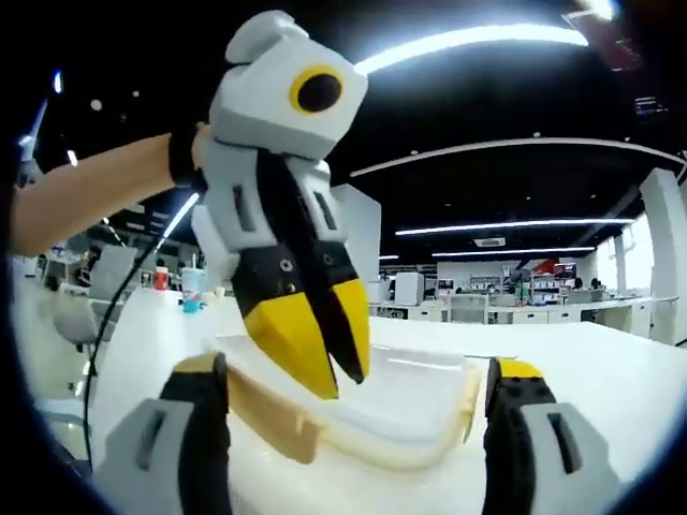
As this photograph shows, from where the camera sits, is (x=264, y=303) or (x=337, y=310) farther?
(x=337, y=310)

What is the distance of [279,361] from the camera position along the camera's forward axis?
0.082m

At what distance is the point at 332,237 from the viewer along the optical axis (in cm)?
11.4

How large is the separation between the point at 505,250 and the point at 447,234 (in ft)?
5.506

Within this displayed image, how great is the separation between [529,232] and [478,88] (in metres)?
4.449

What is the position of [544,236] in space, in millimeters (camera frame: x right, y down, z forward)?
(4960, -635, 4375)

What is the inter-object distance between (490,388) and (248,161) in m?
0.160

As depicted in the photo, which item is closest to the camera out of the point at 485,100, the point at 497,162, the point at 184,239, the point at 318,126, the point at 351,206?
the point at 318,126

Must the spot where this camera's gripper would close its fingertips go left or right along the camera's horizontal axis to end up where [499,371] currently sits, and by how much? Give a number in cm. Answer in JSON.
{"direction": "right", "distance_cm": 5.9}

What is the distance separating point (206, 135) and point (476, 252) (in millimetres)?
5966

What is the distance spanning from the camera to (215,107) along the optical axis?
0.066 metres

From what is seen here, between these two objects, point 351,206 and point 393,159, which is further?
point 351,206

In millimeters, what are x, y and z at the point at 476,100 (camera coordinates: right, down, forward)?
(1252, -1674, 1660)

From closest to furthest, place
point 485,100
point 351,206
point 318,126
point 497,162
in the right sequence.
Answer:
point 318,126 < point 485,100 < point 497,162 < point 351,206

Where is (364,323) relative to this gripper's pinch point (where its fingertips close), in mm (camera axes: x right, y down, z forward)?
(-7, -25, -22)

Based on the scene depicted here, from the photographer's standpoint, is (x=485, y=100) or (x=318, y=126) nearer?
(x=318, y=126)

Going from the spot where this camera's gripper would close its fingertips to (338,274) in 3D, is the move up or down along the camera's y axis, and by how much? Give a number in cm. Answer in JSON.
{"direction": "up", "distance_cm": 4.9}

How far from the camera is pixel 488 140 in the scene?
7.155 feet

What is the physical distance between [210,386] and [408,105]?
8.676 feet

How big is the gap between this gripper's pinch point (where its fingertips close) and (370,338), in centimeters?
53.1

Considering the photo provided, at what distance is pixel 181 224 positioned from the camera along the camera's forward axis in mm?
4465

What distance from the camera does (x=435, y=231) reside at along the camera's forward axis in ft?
16.478

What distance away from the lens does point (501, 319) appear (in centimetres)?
217.0

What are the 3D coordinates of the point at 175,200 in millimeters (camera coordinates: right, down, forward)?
(-3999, -1346, 3689)

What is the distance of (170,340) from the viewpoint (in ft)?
0.997

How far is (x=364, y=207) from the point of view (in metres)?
3.938

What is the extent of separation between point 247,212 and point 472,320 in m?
2.495
